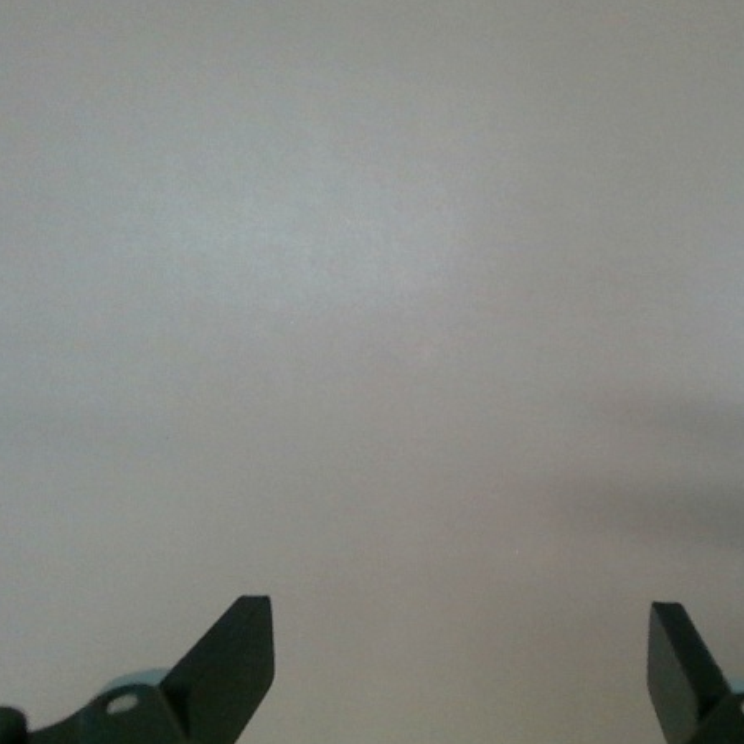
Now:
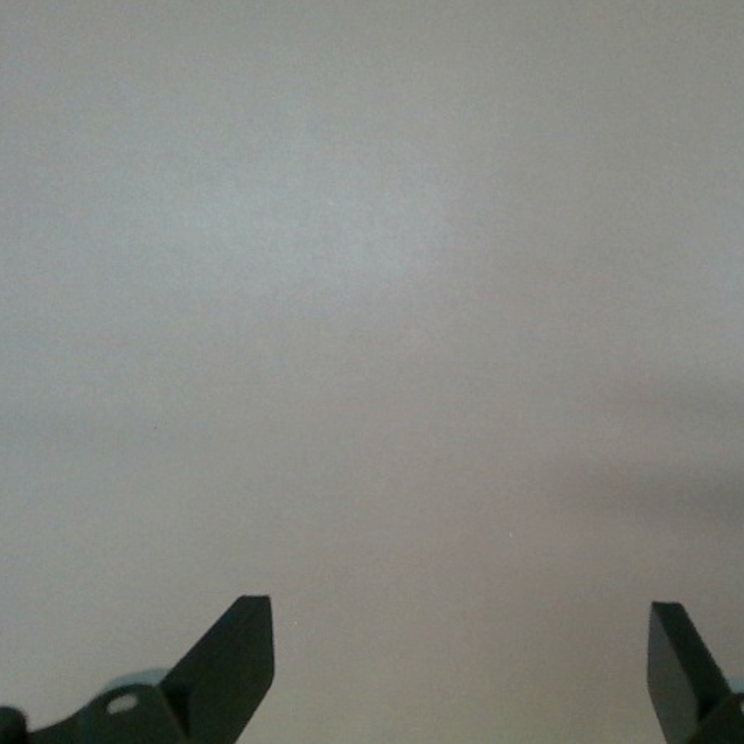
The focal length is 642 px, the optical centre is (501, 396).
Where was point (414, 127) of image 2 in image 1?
[433, 149]
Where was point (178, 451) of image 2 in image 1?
[189, 460]
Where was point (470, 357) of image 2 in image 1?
[481, 375]
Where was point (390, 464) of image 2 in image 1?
[398, 479]
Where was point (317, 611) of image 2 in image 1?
[322, 623]
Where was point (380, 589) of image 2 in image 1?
[385, 603]
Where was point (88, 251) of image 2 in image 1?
[107, 261]
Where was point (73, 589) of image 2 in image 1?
[78, 596]
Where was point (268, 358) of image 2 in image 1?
[281, 371]
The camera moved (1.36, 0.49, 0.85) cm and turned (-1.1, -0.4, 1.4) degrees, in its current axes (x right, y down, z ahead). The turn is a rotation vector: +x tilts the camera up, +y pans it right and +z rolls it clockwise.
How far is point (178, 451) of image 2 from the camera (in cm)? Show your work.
Match in image 1: (189, 460)
Lens distortion: small
With the camera's turn undone = (189, 460) rotated by (1.1, 0.4, -1.4) degrees = (197, 455)
Parallax in x = 197 − 178 = 19 px
Pixels from centre = 197 − 501 = -304 px
Depth = (focal length × move right − pixels from centre × move ahead) ÷ parallax = (642 × 1.36 − (-304) × 0.85) ÷ 19 = (873.12 − (-258.4)) ÷ 19 = 1131.52 ÷ 19 = 59.6 cm
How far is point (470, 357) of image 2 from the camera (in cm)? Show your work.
Match in image 1: (481, 375)
Lens distortion: small
With the camera's turn undone = (481, 375) rotated by (1.1, 0.4, -1.4) degrees = (485, 363)
Parallax in x = 485 − 470 = 15 px
Pixels from centre = 485 − 501 = -16 px
Depth = (focal length × move right − pixels from centre × move ahead) ÷ parallax = (642 × 1.36 − (-16) × 0.85) ÷ 15 = (873.12 − (-13.6)) ÷ 15 = 886.72 ÷ 15 = 59.1 cm
